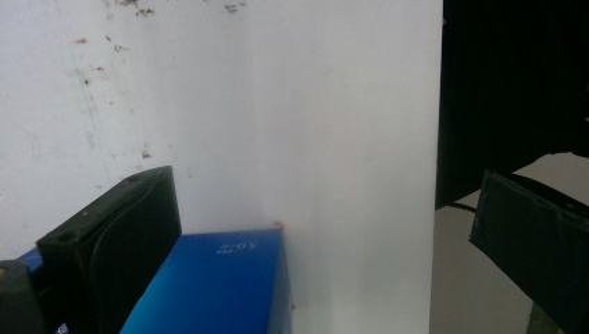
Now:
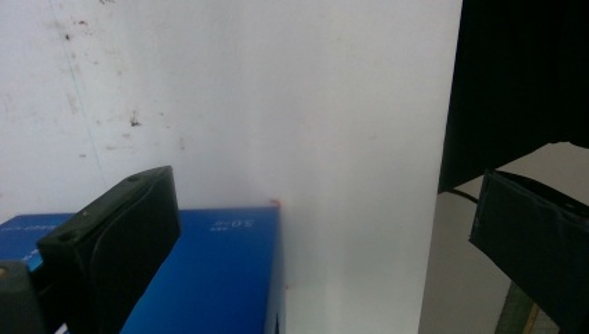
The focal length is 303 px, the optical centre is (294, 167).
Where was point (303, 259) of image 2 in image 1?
[308, 279]
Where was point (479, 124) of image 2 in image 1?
[476, 140]
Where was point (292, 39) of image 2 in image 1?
[287, 73]
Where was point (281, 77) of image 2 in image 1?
[278, 107]
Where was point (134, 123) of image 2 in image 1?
[145, 155]
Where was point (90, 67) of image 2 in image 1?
[106, 107]
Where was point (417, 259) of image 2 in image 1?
[421, 275]
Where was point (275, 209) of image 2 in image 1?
[279, 231]
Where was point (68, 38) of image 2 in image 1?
[87, 83]
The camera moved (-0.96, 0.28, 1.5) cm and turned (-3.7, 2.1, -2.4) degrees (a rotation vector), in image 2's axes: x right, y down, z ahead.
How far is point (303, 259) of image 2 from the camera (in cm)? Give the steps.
Same point in image 1: (308, 279)
Lens distortion: small
Without the rotation = (308, 279) rotated by (3.7, -2.1, 2.4) degrees = (293, 257)
Disparity in x = 293 - 303 = -10 px
Pixels from centre = 293 - 294 = -1 px
Depth = (focal length * move right - pixels from centre * move ahead) / disparity = (303 * (-0.96) - (-1) * 1.5) / (-10) = (-290.88 - (-1.5)) / (-10) = -289.38 / (-10) = 28.9 cm
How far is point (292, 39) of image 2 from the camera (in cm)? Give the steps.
Same point in image 1: (287, 73)
Lens distortion: small
Without the rotation = (287, 73) rotated by (3.7, -2.1, 2.4) degrees = (280, 50)
Disparity in x = 280 - 292 = -12 px
Pixels from centre = 280 - 294 = -14 px
Depth = (focal length * move right - pixels from centre * move ahead) / disparity = (303 * (-0.96) - (-14) * 1.5) / (-12) = (-290.88 - (-21)) / (-12) = -269.88 / (-12) = 22.5 cm
